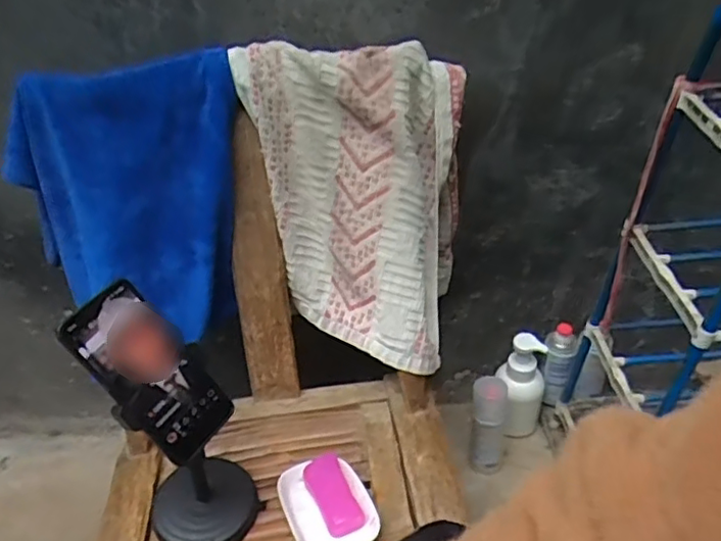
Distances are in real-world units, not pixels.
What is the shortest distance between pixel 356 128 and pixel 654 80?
431 mm

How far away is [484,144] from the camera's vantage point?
0.87 metres

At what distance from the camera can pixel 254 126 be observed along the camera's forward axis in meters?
0.70

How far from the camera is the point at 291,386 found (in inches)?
32.08

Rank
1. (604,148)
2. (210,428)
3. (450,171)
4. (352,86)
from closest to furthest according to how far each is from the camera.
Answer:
(210,428) → (352,86) → (450,171) → (604,148)

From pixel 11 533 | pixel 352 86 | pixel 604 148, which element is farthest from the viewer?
pixel 11 533

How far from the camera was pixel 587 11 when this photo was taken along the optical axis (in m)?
0.76

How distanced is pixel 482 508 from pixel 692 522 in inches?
32.91

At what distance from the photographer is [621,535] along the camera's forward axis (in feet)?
0.77

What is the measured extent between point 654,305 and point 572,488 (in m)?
0.87

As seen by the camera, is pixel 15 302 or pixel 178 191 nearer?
pixel 178 191

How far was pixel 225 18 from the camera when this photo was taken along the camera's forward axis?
732 millimetres

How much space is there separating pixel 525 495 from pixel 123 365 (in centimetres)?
39.1

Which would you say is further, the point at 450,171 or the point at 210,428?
the point at 450,171

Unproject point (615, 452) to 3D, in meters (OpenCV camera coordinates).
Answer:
(0.104, 0.075, 0.260)

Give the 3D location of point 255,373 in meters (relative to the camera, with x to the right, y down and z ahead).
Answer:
(-0.133, 0.130, 0.809)

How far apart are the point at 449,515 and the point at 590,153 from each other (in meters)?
0.52

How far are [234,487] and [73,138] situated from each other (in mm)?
418

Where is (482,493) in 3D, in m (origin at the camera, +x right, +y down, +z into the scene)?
(0.193, 0.353, 1.007)

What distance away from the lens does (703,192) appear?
38.04 inches

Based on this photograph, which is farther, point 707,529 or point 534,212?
point 534,212

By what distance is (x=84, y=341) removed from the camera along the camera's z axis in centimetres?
53.4

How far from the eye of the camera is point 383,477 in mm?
728
